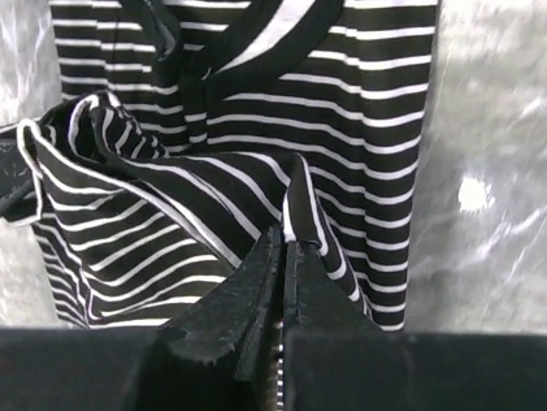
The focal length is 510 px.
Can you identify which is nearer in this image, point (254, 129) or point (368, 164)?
point (368, 164)

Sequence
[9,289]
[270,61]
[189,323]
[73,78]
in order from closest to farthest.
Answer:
1. [189,323]
2. [270,61]
3. [73,78]
4. [9,289]

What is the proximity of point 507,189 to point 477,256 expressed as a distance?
0.099 ft

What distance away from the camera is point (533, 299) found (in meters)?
0.186

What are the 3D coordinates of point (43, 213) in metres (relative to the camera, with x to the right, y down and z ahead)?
(-0.094, 0.003, 0.214)

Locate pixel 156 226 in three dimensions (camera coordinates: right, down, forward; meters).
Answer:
(-0.044, 0.008, 0.198)

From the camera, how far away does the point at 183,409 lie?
0.046 m

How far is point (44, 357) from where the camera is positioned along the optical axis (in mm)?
34

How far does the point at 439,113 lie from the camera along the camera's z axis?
17.8cm

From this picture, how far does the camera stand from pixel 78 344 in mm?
35

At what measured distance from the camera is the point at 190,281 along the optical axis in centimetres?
20.9

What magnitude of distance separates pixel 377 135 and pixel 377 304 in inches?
2.86

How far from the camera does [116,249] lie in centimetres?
20.2

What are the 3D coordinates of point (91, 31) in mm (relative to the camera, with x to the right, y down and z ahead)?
(-89, -85, 250)

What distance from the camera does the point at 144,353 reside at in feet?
0.116

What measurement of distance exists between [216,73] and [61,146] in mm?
68

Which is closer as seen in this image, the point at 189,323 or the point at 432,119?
the point at 189,323

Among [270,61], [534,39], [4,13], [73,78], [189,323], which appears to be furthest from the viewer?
[4,13]

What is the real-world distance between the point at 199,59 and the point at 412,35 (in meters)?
0.094

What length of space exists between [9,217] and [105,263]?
0.152 ft

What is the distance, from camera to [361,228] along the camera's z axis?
204 millimetres

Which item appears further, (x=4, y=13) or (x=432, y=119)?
(x=4, y=13)

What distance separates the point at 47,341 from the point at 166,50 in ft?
0.663
